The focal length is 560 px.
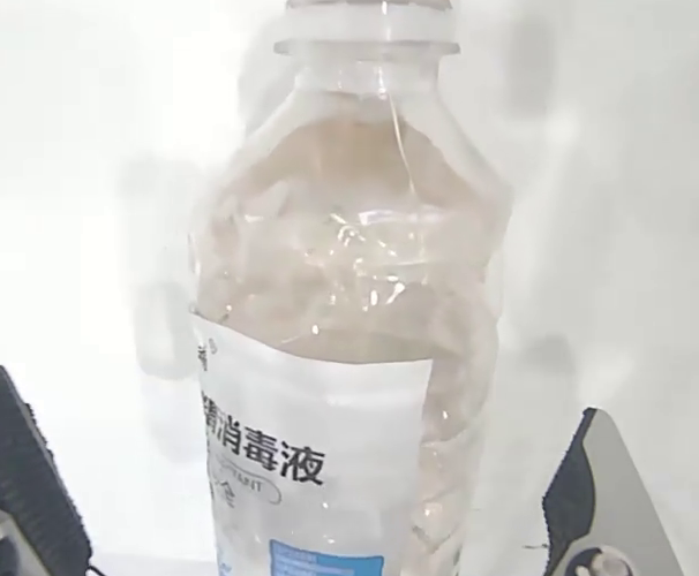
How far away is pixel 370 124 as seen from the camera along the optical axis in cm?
8.9

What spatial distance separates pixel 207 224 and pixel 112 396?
0.097 m

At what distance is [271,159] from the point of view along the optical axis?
0.089 meters

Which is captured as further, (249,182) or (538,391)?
(538,391)

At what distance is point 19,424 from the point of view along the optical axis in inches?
3.95

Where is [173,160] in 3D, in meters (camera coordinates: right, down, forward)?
(-0.044, -0.032, 0.140)

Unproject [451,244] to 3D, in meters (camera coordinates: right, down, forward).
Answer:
(0.015, -0.006, 0.088)

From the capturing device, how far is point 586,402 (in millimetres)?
166

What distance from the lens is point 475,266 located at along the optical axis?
0.311 feet

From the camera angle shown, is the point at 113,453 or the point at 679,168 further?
the point at 113,453

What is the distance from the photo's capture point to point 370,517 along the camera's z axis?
96 mm

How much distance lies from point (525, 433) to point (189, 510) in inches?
4.50

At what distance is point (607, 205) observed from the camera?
5.79 inches

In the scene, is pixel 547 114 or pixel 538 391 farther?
pixel 538 391

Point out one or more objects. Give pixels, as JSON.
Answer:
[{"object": "clear bottle", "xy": [351, 313]}]

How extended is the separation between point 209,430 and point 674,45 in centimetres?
13.3

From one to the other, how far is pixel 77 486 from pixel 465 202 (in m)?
0.161

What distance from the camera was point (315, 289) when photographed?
85 millimetres
